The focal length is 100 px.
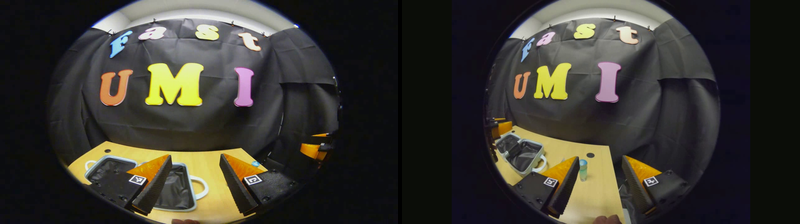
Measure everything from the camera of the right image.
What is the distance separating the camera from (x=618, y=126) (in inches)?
29.96

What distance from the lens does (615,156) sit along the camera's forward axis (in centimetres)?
86.1

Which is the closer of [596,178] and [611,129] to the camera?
[596,178]

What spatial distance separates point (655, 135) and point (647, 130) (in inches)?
3.47

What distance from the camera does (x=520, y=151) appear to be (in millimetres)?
488

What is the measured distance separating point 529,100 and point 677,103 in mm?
1132

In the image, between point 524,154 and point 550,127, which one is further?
point 550,127

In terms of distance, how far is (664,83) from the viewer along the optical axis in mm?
640

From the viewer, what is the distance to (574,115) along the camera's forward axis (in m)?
0.74

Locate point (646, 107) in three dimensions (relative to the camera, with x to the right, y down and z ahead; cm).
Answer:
(35.2, -11.6, 71.1)

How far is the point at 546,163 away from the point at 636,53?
1.06 metres

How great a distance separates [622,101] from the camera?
70.1cm

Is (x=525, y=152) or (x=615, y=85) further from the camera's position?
(x=615, y=85)

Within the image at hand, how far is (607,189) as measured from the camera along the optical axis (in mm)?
397

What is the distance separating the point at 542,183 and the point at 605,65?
2.467 ft

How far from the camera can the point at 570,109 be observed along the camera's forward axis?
28.62 inches

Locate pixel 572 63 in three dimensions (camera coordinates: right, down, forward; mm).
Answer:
(-204, -488, 623)

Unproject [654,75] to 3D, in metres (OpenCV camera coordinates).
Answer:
(0.424, -0.400, 0.633)

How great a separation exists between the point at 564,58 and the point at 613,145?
882mm

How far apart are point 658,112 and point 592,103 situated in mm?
515

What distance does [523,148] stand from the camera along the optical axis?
514 mm
